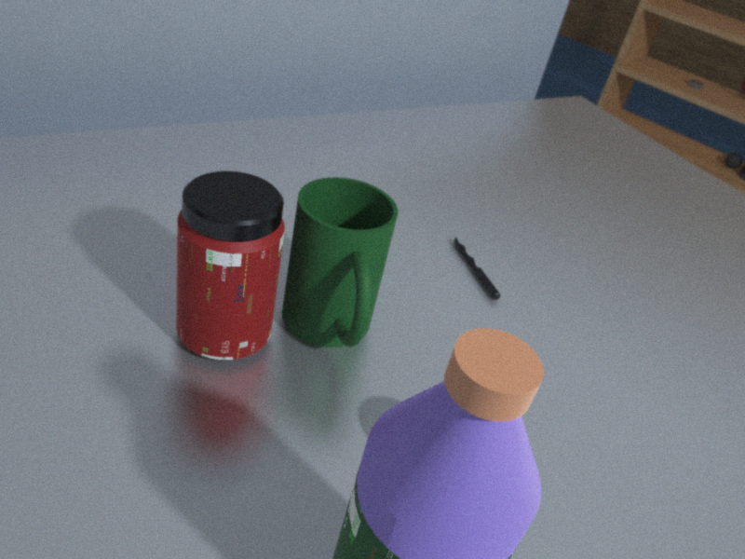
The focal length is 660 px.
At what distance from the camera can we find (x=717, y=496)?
431mm

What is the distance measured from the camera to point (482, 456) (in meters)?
0.22

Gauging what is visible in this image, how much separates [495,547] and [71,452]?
0.25m

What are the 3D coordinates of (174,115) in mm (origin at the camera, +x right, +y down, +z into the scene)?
(-237, -196, 786)

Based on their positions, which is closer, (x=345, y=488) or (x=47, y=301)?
(x=345, y=488)

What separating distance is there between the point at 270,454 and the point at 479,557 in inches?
7.52

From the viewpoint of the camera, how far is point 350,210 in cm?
47.5

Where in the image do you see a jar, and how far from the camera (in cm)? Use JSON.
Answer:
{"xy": [228, 264], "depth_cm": 38.6}

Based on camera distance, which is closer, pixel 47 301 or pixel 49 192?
pixel 47 301

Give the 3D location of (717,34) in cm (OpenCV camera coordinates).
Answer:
(83.7, -59.3, 159.3)

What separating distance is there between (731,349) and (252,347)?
40.7cm

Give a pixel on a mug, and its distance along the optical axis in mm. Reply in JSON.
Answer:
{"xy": [336, 259], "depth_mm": 423}

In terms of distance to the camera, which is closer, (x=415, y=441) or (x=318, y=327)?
(x=415, y=441)

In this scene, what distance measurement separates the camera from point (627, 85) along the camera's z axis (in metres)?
1.92

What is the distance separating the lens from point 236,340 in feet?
1.40

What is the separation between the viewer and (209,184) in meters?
0.40

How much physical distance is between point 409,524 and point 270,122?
588 mm

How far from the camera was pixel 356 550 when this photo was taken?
0.26m

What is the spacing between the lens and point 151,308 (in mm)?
468
